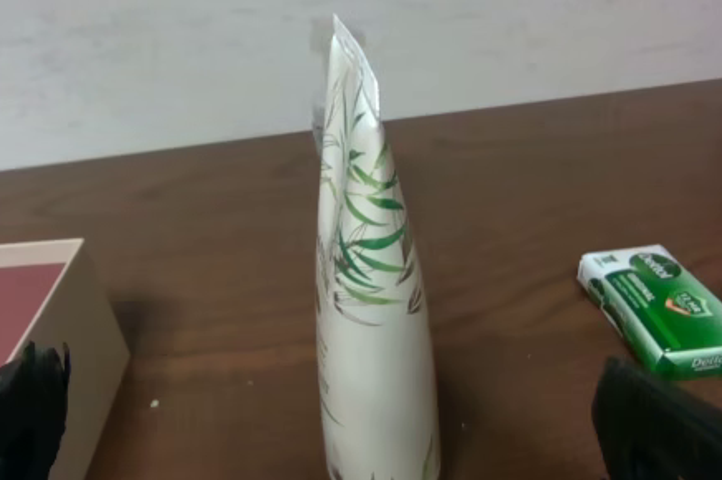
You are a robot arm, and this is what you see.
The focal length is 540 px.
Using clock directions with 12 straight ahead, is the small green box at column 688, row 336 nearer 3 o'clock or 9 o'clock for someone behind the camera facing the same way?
3 o'clock.

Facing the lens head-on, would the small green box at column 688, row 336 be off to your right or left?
Left.

